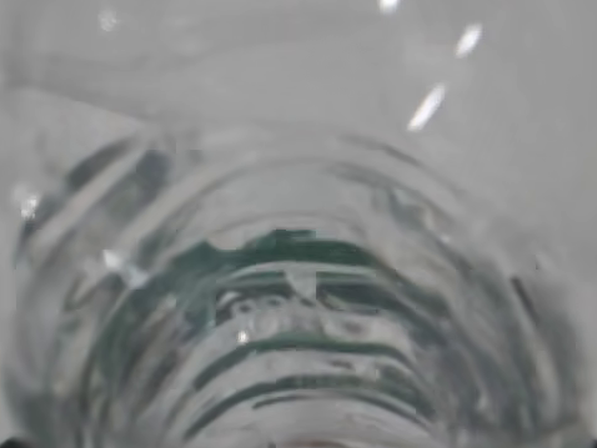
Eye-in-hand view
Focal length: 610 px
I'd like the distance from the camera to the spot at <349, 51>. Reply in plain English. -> The camera is 0.367 m from the spot at <349, 51>.
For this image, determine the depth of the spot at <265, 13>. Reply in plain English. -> About 0.362 m from the camera.
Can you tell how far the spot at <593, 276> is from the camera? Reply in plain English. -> The spot at <593, 276> sits about 0.413 m away.
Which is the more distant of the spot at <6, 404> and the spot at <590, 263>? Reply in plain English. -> the spot at <590, 263>
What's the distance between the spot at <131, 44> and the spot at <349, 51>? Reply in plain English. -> I'd say 0.132 m.
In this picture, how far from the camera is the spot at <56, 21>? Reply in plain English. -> The depth is 0.378 m.
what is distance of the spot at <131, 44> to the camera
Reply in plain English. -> Somewhere near 0.375 m.
